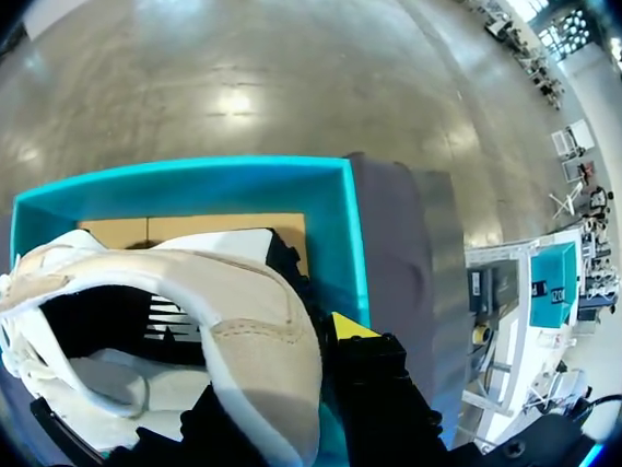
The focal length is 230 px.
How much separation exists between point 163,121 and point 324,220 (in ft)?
4.304

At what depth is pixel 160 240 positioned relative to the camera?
0.811ft

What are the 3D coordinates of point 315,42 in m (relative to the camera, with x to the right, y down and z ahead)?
(0.032, -1.551, 1.393)

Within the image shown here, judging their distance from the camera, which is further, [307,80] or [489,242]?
[489,242]

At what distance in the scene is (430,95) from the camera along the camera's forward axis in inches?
65.13

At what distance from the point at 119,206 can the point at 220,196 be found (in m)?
0.126

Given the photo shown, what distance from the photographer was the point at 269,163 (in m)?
0.159

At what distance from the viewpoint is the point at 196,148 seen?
3.440 ft

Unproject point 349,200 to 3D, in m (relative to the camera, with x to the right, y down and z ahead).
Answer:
(0.029, -0.025, 0.173)

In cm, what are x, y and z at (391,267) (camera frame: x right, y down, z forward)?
(12.2, 5.2, 33.2)

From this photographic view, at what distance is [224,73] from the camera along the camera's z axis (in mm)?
1147

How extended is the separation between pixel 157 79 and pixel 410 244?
1700 millimetres

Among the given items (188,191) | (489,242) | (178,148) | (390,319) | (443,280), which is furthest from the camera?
(489,242)

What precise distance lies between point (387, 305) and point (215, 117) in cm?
126.4

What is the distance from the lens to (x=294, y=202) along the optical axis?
0.849ft

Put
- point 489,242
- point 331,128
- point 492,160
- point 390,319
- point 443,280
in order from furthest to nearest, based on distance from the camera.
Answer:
point 492,160
point 489,242
point 331,128
point 443,280
point 390,319

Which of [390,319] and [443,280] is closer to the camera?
[390,319]

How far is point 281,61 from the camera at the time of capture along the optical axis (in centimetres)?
127.2

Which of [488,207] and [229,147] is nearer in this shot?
[229,147]

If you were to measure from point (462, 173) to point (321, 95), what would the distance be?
4.285 ft

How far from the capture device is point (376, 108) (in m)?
1.421

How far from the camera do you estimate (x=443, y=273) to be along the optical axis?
36.6 centimetres

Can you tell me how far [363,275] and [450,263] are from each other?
30.7 centimetres
